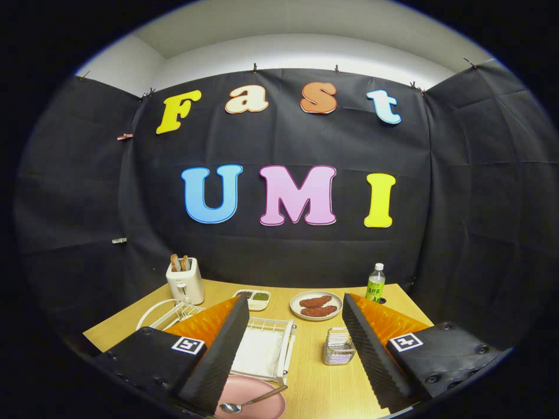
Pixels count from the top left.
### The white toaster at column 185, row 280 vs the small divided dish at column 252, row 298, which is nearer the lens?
the white toaster

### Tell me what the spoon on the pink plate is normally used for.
A spoon is normally used for scooping, stirring or eating food.

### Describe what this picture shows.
A two-fingered gripper with orange pads faces a wooden table holding dishes, food and a bottle, in front of a black cloth with colourful letters spelling "Fast UMI".

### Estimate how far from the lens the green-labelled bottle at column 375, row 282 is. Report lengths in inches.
21.5 inches

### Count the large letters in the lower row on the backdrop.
There are three large letters in the lower row.

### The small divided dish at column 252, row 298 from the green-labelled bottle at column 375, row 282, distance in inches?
18.7 inches

